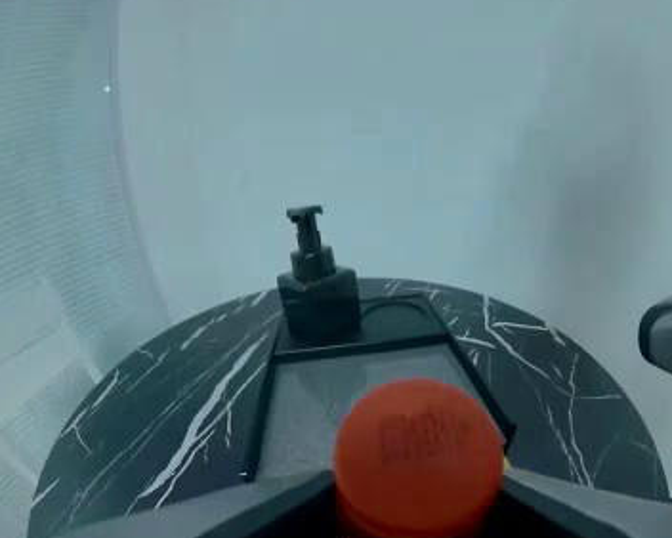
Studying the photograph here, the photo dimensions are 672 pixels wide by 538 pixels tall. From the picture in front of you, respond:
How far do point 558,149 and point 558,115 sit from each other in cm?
7.0

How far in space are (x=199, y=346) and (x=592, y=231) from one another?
794 mm

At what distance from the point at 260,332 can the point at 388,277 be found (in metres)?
0.362

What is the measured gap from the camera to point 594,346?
1.597 ft

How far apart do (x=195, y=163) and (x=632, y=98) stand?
3.772 ft

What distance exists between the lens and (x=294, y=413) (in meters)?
0.236

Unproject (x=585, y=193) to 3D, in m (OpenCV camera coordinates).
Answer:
(0.486, -0.179, 0.447)

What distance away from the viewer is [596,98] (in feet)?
1.277

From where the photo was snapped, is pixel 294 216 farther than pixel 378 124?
No

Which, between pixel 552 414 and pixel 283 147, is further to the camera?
pixel 283 147

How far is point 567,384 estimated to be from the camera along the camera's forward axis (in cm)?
27.3

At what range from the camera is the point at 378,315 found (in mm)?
356

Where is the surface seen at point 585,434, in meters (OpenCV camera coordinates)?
(0.261, 0.173, 0.199)

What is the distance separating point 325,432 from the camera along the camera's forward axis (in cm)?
21.1

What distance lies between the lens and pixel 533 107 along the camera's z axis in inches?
18.26

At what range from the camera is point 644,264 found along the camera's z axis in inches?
15.48

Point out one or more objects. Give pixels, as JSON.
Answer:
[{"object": "red cap", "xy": [419, 455]}]

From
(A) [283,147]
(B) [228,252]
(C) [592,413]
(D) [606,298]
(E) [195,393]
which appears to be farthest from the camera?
(B) [228,252]
